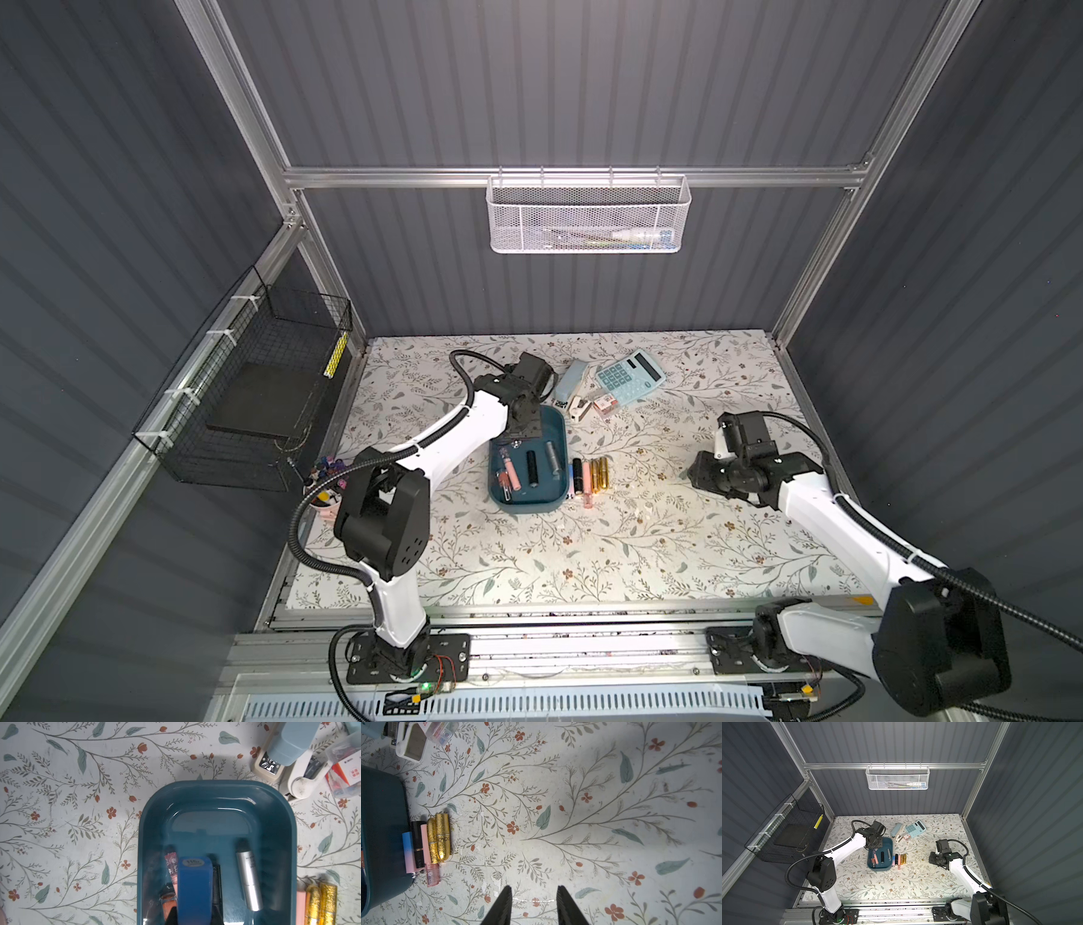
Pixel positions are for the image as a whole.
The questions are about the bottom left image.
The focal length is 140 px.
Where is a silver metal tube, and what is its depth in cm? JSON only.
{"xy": [250, 880], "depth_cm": 18.6}
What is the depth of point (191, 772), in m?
0.21
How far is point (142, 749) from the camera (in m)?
0.21
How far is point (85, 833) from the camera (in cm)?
22.1
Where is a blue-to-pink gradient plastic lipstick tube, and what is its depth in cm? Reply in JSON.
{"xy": [194, 882], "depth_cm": 7.4}
